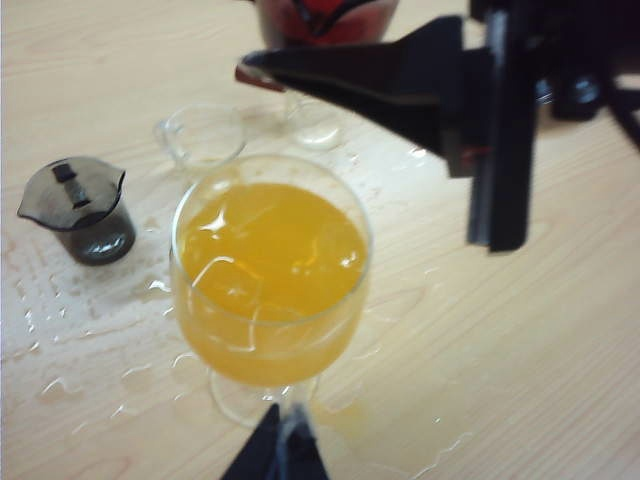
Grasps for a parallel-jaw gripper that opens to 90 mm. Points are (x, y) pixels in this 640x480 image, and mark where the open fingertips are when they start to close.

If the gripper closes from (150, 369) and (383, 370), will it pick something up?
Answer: No

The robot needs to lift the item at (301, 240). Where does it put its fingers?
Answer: [[158, 278], [380, 296]]

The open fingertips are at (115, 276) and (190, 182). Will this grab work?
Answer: No

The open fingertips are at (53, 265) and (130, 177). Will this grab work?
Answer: Yes

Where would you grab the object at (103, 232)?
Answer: [[20, 245], [148, 188]]

